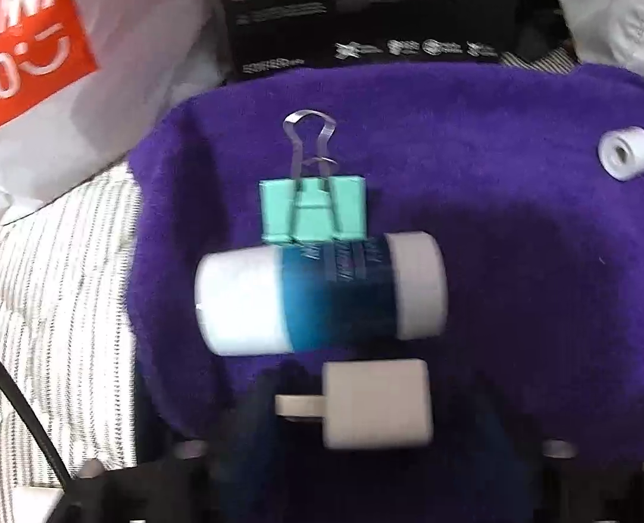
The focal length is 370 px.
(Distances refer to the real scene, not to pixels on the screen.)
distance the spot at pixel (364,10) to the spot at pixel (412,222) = 15.7 centimetres
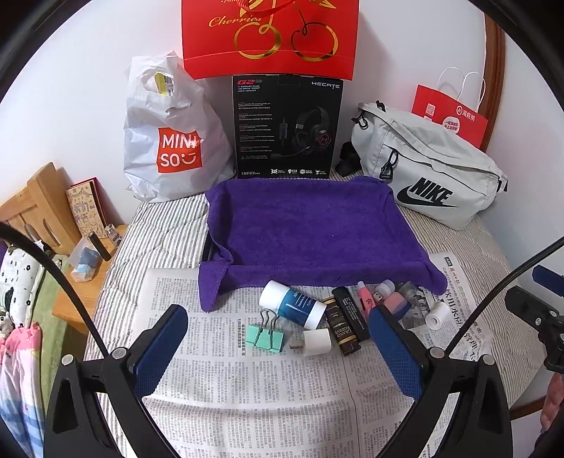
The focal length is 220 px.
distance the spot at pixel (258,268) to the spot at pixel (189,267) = 12.1 centimetres
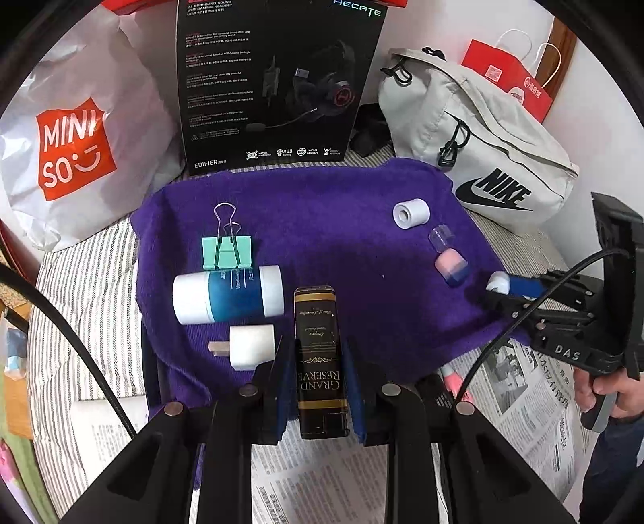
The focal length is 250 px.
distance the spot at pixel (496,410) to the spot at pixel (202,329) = 27.1 centimetres
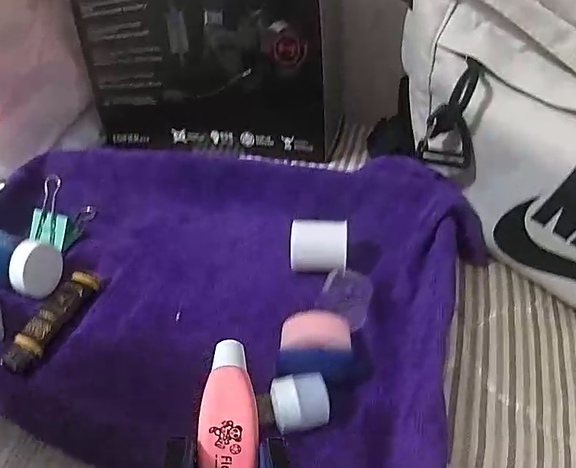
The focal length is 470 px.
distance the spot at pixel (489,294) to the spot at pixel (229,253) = 16.3 centimetres
